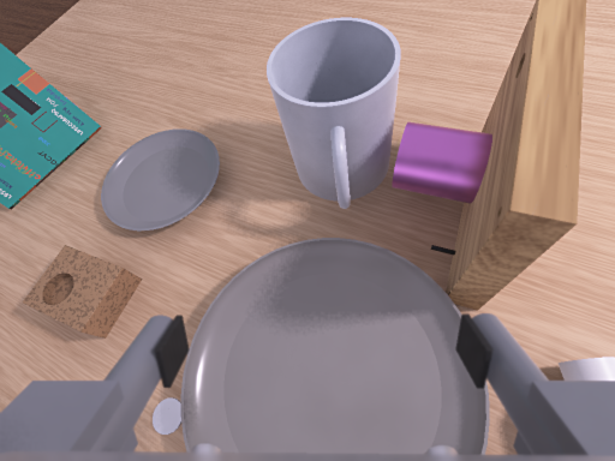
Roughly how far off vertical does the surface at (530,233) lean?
0°

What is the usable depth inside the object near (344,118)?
4.6 in

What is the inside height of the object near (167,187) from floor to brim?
0.5 in

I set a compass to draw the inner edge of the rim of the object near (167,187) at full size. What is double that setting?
5.2 in

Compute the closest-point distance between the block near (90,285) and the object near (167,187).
1.5 in

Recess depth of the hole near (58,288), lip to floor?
0.4 in

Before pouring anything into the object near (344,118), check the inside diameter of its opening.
3.6 in

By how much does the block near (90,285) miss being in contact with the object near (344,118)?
7.2 in

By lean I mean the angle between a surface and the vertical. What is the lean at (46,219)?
90°

